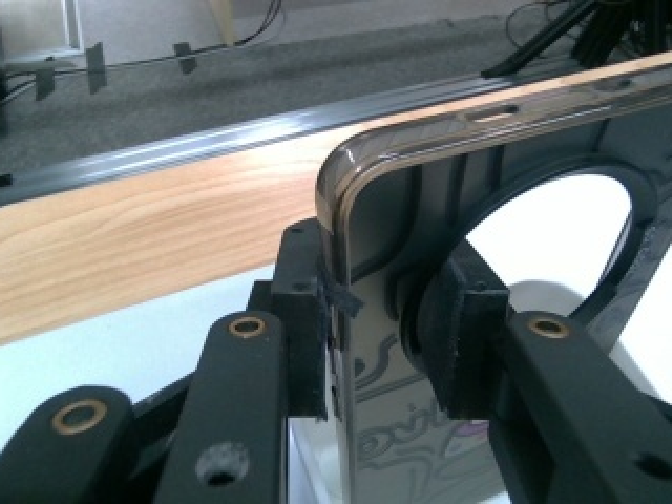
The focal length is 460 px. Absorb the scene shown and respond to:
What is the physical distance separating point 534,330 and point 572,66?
1.692 metres

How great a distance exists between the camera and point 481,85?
1404mm

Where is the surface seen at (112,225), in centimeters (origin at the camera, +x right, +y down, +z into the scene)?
(-13.5, -1.6, 26.9)

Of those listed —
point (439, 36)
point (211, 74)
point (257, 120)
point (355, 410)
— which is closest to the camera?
point (355, 410)

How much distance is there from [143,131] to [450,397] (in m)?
1.306

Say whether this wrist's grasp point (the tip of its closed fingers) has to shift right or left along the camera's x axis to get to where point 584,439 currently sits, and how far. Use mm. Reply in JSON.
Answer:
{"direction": "right", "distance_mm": 22}

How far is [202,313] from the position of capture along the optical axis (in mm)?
226

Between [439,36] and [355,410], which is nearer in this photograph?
[355,410]

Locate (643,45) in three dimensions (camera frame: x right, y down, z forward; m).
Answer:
(0.896, -0.604, 1.350)

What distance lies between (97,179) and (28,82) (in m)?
0.465

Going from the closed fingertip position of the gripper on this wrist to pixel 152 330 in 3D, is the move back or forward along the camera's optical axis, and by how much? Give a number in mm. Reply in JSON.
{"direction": "forward", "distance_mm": 108}

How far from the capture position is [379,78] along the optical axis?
1403 mm

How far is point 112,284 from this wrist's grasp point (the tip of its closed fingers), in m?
0.190

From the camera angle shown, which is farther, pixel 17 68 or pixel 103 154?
pixel 17 68

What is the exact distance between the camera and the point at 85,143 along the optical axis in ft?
3.867

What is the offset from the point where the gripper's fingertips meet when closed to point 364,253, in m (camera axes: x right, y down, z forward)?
(-0.001, -0.002, -0.029)

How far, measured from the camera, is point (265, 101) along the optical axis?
4.310 feet

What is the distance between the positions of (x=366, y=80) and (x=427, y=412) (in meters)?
1.398

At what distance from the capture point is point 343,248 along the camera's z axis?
8.1cm

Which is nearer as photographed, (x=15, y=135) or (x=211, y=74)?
(x=15, y=135)

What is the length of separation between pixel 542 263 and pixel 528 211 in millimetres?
37

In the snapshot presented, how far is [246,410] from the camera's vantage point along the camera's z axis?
0.057 m

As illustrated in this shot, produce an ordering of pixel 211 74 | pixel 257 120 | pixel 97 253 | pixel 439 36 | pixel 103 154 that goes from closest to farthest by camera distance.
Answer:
pixel 97 253 → pixel 103 154 → pixel 257 120 → pixel 211 74 → pixel 439 36

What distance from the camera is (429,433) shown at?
0.124 meters

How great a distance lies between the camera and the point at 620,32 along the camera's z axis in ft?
4.494

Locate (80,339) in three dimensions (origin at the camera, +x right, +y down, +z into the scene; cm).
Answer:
(-12.4, 4.2, 21.6)

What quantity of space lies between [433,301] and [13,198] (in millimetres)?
1263
